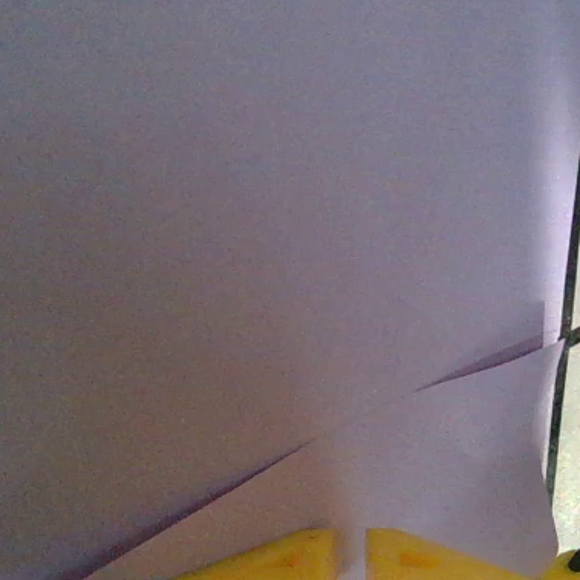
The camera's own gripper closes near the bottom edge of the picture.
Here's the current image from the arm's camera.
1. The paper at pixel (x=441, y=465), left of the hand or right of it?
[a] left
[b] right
b
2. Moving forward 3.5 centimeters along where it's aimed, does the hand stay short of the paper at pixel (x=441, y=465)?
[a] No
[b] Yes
a
